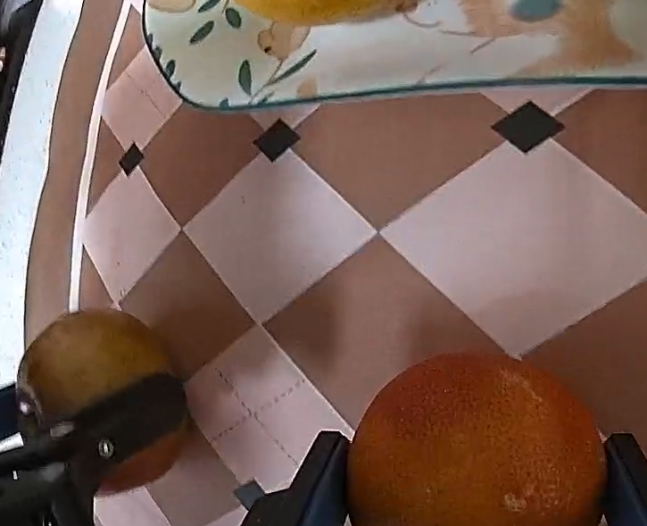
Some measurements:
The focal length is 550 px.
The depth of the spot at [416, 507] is 86 millimetres.
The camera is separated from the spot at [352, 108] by 168 millimetres.
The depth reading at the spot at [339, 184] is 168 millimetres.
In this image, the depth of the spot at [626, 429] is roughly 116 millimetres.
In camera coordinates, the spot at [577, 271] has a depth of 126 millimetres.
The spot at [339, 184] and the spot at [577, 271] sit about 76 millimetres from each other.
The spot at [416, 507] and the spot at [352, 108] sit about 122 millimetres from each other.
